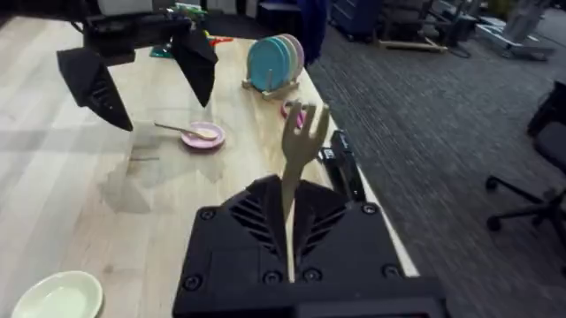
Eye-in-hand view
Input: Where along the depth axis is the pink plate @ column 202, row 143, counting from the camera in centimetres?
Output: 58.4 cm or so.
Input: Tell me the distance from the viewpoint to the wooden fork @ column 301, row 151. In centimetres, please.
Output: Roughly 19.5 cm.
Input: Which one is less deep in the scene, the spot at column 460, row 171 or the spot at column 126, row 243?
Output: The spot at column 126, row 243 is closer.
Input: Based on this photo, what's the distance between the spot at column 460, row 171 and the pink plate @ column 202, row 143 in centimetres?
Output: The distance is about 200.4 cm.
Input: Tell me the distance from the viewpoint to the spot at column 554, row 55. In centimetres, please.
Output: 476.8 cm, roughly.
